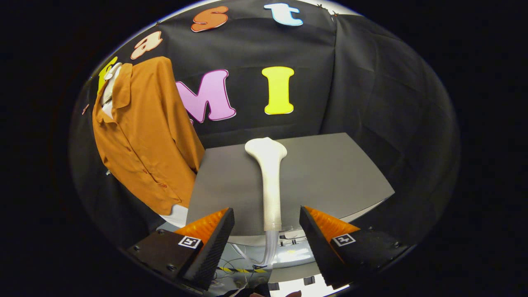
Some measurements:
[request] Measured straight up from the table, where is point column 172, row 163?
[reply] Roughly 8.0 centimeters.
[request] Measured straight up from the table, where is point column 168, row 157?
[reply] Roughly 10.1 centimeters.
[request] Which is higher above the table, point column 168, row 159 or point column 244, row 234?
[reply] Point column 168, row 159.
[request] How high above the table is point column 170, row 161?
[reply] Roughly 8.7 centimeters.
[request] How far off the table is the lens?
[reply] Roughly 27.7 centimeters.
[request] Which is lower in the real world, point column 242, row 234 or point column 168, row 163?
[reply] Point column 242, row 234.
